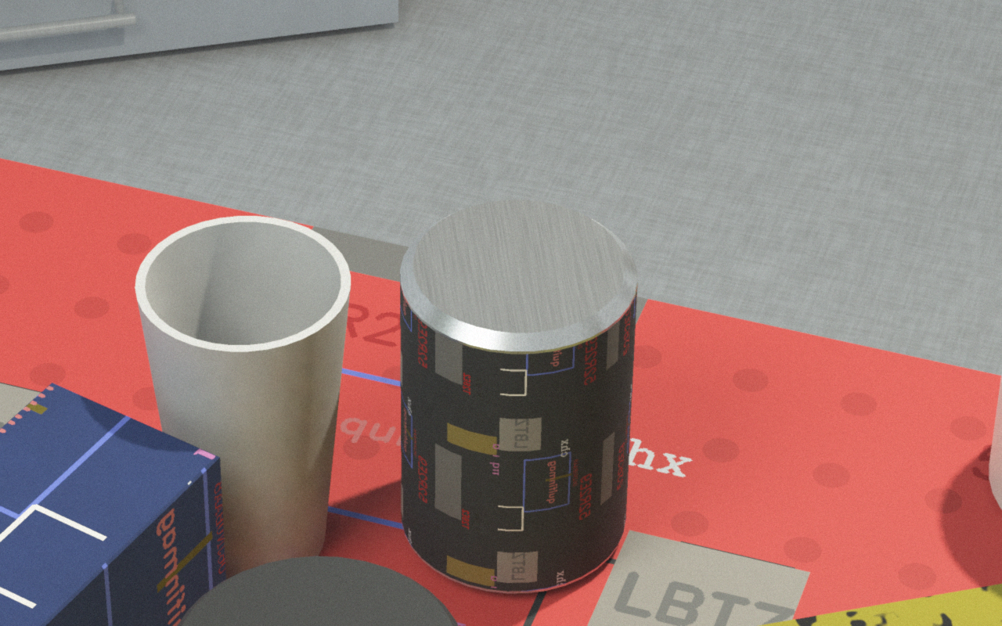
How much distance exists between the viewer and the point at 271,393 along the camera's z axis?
1.082 m

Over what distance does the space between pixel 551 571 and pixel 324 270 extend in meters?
0.122

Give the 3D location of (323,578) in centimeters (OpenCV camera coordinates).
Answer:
(-4.8, 7.1, 94.9)

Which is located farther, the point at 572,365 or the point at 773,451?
the point at 773,451

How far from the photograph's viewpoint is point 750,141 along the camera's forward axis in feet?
9.356

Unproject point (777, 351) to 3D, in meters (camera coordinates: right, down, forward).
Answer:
(0.097, 0.014, 1.237)

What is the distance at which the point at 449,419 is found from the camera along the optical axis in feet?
3.600

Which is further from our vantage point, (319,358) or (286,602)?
(319,358)

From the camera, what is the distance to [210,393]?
3.550ft

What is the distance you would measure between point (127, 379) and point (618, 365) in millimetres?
207

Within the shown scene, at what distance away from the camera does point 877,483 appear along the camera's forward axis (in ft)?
3.888

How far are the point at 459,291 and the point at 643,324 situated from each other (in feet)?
0.569

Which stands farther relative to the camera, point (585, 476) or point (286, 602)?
point (585, 476)

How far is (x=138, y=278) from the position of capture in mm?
1093

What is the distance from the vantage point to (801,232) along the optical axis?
2761 millimetres

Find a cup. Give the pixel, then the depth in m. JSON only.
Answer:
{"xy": [253, 386], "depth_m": 1.078}

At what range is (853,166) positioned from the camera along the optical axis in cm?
282.8

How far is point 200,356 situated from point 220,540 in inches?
2.50
